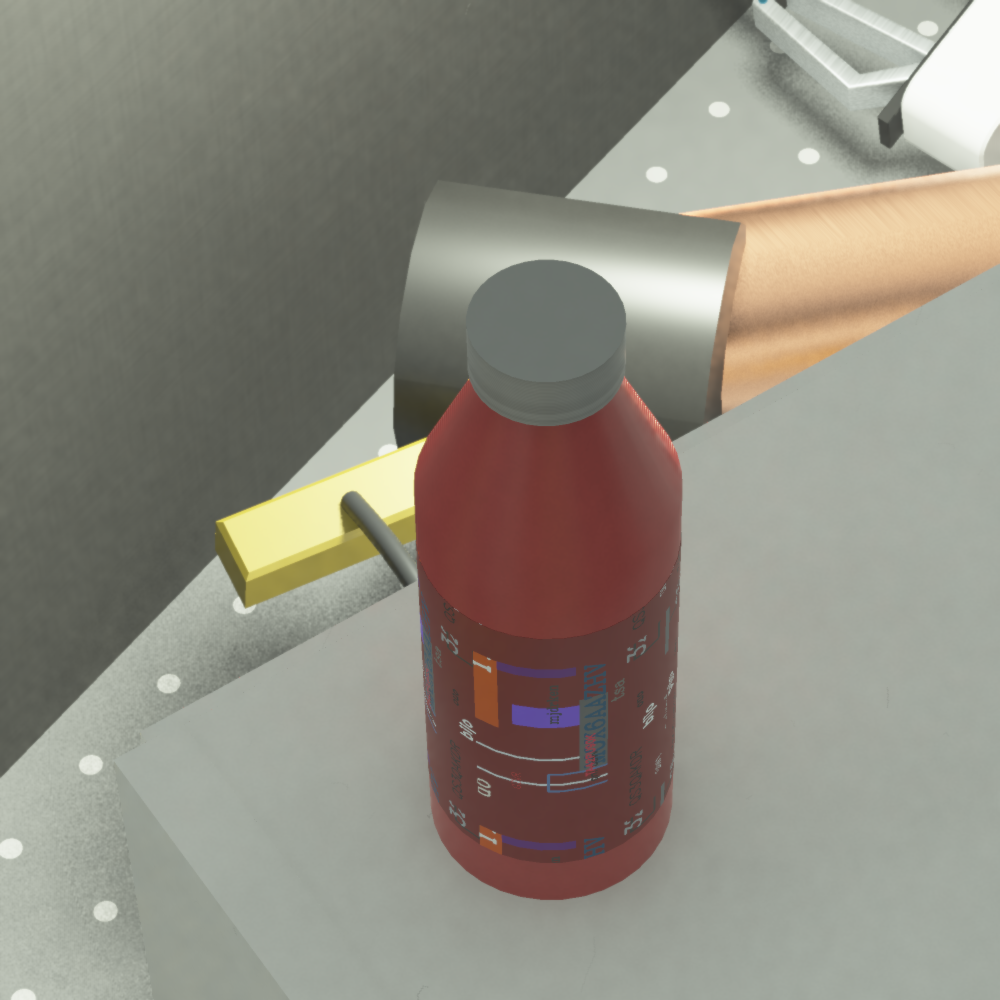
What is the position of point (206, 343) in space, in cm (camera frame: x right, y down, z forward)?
(-11.7, -6.3, 159.4)

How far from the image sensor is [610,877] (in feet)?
2.805

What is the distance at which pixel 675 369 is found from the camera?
4.458 ft

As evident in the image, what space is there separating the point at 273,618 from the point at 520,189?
23.6 cm

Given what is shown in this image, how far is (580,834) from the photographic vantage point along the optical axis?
837 millimetres

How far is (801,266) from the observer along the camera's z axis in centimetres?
143.4

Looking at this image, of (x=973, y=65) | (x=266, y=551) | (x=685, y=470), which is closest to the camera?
(x=685, y=470)

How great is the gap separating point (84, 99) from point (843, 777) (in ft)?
2.065

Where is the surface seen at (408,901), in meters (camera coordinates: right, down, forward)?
(-0.020, 0.086, 0.857)

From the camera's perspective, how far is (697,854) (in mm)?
863

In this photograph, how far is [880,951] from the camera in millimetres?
847

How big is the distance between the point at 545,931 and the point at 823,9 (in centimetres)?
92.4

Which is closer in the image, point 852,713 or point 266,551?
point 852,713

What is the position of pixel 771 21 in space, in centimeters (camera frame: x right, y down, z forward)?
(11.7, -20.6, 171.2)

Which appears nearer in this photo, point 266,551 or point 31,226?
point 266,551

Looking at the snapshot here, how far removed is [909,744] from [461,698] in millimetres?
122

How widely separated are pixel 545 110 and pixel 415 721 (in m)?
0.896

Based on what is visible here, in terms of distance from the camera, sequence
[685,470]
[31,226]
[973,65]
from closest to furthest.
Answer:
1. [685,470]
2. [31,226]
3. [973,65]

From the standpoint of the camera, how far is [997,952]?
0.847 m

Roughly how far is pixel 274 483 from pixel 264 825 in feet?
2.766

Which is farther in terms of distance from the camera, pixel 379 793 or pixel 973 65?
pixel 973 65

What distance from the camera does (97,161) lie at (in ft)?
4.771

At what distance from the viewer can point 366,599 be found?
167.9 centimetres
